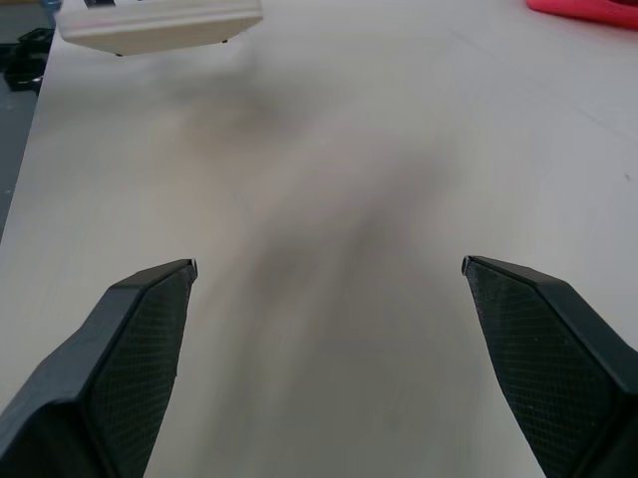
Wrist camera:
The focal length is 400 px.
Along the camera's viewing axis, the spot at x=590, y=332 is 2.5 inches out.
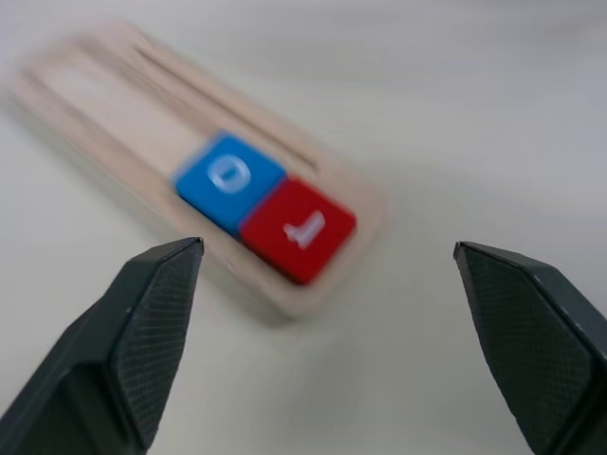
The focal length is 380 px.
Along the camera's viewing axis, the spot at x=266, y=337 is 4.8 inches out.
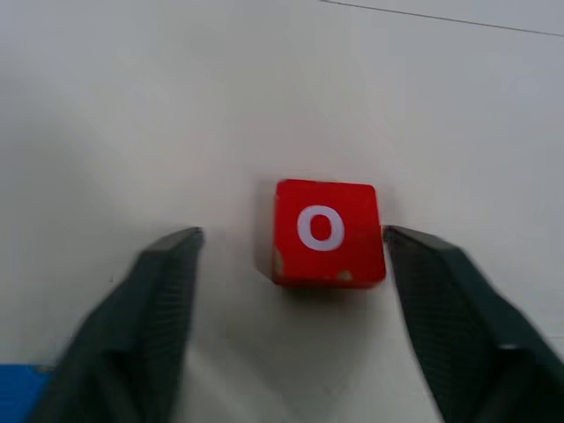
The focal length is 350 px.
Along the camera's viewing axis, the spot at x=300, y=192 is 4.1 inches out.
